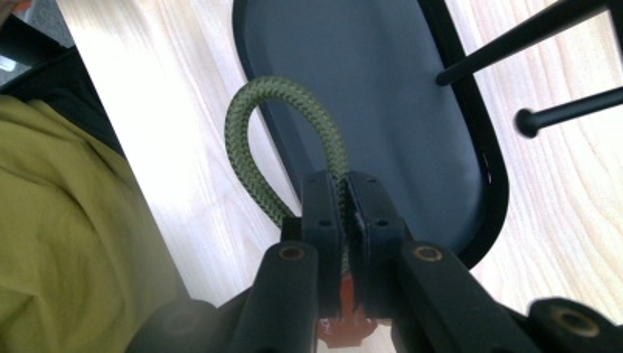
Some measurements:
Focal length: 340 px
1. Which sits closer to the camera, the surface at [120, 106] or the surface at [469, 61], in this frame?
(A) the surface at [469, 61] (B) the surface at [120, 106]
A
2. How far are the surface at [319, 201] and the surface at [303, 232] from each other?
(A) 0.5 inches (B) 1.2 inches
A
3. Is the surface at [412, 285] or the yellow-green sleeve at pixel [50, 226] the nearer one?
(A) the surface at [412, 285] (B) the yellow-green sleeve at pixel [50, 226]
A
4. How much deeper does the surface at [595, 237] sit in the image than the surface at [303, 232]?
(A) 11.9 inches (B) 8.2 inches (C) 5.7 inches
B
